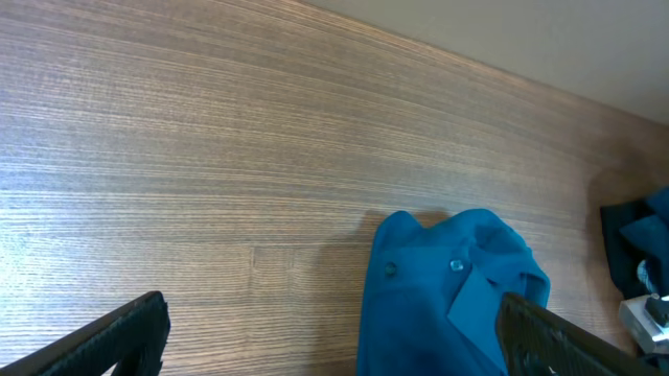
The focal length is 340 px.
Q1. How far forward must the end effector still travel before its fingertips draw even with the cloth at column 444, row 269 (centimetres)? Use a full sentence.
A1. Ignoring sideways offset, the cloth at column 444, row 269 is ahead of the fingertips along the tool axis by 18.0 cm.

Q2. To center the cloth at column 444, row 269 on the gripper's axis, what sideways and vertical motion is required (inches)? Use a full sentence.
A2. Aligning the claw with the cloth at column 444, row 269 in the gripper's own frame takes 4.0 in right and 5.3 in down.

